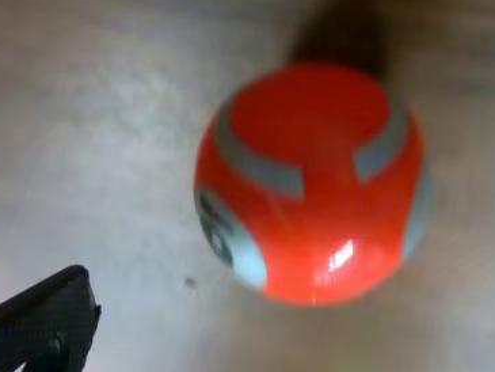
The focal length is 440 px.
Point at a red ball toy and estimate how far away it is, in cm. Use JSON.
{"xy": [313, 179], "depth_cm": 8.8}
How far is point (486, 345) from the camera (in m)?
0.183
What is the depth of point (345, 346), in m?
0.212
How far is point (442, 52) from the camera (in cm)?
11.9
